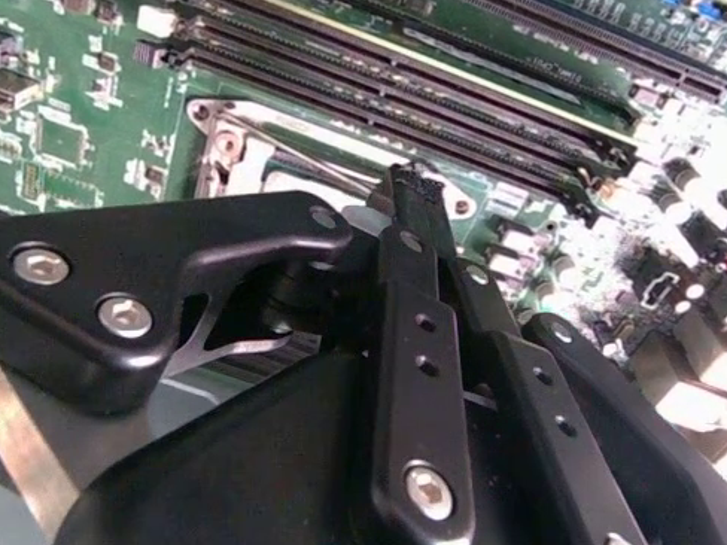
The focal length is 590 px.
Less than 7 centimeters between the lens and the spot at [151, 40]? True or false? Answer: false
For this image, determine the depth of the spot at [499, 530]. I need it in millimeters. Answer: 72 millimeters.
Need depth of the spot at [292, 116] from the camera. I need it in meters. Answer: Estimated at 0.191 meters.
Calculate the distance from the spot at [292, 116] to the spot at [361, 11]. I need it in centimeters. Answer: Around 4.3 centimeters.
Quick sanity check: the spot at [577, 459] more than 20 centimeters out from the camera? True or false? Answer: false
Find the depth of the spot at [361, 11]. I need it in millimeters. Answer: The camera is 161 millimeters from the spot at [361, 11].
